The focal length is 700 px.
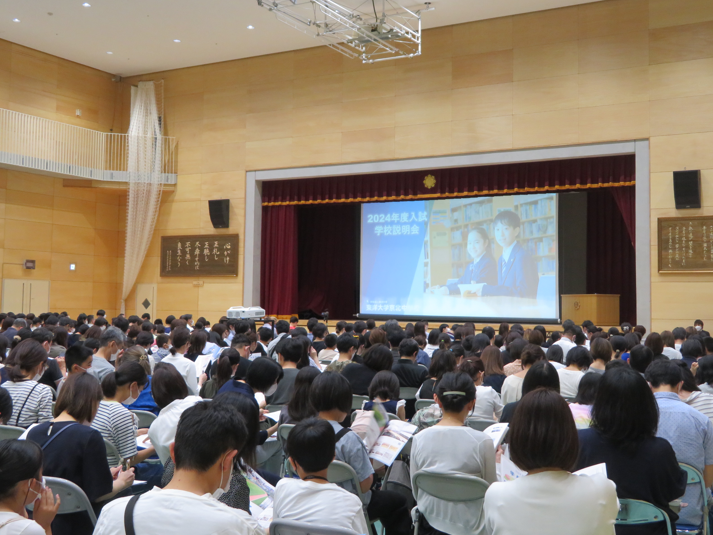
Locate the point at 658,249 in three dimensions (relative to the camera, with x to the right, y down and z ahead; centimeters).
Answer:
(524, -31, 1208)

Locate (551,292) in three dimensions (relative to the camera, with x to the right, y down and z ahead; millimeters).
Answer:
(3835, 493, 13729)

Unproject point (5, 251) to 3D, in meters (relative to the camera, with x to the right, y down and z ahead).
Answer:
(-7.81, -0.37, 15.71)

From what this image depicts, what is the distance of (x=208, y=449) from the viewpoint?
2.06m

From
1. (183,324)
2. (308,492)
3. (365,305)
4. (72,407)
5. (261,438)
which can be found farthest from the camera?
(365,305)

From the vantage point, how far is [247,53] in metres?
16.0

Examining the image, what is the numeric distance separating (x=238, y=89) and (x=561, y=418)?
15084 millimetres

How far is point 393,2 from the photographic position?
13.3 metres

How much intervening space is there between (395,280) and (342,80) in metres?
4.51

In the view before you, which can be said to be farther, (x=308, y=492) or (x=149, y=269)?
(x=149, y=269)

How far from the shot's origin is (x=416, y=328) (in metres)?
9.20

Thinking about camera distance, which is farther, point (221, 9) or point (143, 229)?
point (143, 229)

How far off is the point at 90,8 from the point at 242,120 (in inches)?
153

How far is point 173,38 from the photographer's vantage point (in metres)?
15.3

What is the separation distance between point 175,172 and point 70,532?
14635 millimetres

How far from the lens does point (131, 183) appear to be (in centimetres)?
1666

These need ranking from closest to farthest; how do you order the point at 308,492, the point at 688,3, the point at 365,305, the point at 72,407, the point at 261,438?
the point at 308,492 → the point at 72,407 → the point at 261,438 → the point at 688,3 → the point at 365,305

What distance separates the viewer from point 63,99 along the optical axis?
659 inches

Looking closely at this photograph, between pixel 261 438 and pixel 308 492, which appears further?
pixel 261 438

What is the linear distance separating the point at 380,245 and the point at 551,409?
13.5 m

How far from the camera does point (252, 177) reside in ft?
52.6

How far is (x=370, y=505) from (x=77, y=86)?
1616cm

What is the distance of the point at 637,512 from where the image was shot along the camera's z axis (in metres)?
2.67
